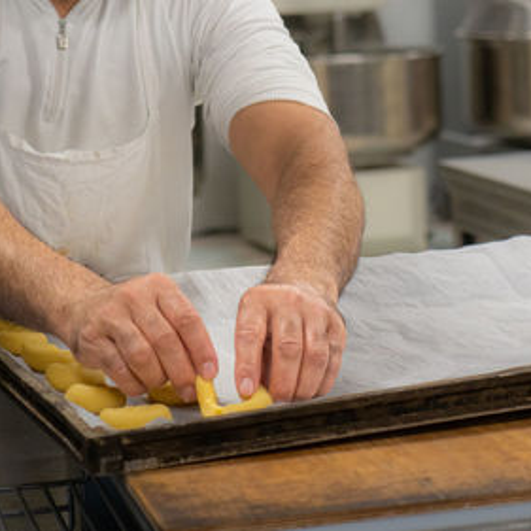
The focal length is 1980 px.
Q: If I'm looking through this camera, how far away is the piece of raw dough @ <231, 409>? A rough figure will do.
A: 1.8 m
